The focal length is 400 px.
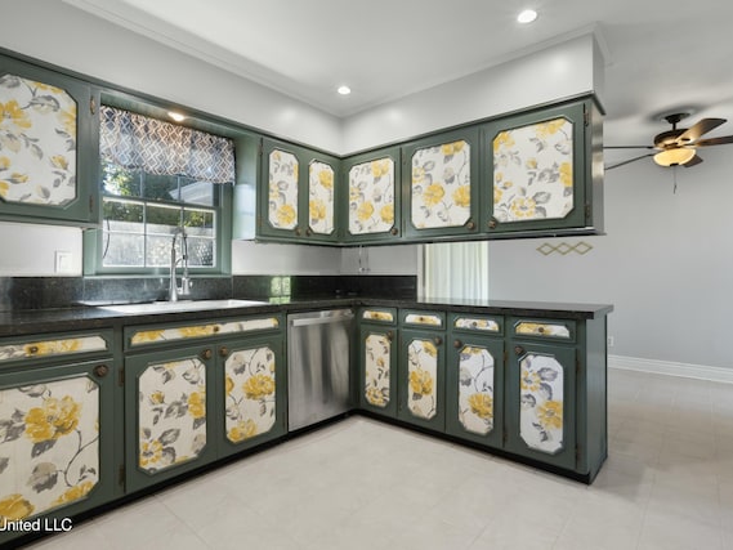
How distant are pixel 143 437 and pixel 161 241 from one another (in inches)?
52.1

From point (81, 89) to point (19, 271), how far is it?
98 cm

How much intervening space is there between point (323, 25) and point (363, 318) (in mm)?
1973

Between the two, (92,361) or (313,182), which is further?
(313,182)

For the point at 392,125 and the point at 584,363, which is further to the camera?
the point at 392,125

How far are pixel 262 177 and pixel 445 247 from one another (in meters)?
2.27

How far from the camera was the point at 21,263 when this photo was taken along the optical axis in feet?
6.89

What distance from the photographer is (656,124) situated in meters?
3.75

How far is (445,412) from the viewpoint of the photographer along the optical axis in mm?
2680

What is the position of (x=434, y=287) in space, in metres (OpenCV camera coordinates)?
(0.71, 0.13, 4.19)

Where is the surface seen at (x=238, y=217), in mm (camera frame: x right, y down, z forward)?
(-952, -434, 3025)

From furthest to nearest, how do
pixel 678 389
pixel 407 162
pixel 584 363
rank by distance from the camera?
1. pixel 678 389
2. pixel 407 162
3. pixel 584 363

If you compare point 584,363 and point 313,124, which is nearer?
point 584,363

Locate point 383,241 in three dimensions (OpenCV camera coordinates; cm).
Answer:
(14, -27, 329)

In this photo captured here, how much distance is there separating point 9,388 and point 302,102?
8.61 feet

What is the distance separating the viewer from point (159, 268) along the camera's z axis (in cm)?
274

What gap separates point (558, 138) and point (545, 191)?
0.31 metres

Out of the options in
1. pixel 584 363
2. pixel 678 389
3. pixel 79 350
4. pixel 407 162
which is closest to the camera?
pixel 79 350

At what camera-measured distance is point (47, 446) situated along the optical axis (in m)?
1.69

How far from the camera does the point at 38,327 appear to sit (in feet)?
5.42

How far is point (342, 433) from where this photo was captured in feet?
9.42

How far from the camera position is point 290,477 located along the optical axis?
2.25m

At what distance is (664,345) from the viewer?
4.56 meters
